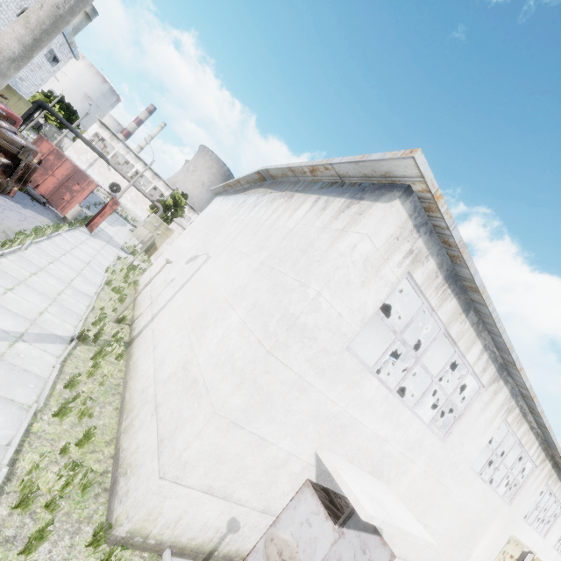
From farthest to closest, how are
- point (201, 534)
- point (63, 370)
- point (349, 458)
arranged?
point (63, 370) → point (349, 458) → point (201, 534)

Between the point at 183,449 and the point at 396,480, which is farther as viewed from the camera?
the point at 396,480

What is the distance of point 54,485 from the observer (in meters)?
4.47

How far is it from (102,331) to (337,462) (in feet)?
28.8

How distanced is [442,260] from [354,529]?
6.86 meters

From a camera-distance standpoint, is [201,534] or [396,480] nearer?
[201,534]

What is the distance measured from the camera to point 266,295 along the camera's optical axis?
607 cm

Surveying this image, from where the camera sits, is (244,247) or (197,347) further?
(244,247)

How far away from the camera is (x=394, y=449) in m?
7.22

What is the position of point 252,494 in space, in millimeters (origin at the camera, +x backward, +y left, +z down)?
(-5527, 561, 4223)

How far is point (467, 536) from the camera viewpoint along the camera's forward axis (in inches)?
427

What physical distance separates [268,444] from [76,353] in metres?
6.17

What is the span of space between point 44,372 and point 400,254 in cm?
832

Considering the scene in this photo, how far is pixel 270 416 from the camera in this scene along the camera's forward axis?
5230 mm

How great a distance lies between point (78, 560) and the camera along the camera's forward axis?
159 inches

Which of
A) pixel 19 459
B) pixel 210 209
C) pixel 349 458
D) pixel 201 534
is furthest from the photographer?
pixel 210 209

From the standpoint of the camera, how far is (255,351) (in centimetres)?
506

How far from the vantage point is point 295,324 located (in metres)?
4.95

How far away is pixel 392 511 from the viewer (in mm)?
5777

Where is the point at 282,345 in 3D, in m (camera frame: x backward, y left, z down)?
(-4.95, -0.04, 1.15)

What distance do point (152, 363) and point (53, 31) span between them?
278 inches

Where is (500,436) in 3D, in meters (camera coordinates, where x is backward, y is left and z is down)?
(-14.66, -11.52, 8.13)

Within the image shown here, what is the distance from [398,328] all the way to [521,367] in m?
8.69
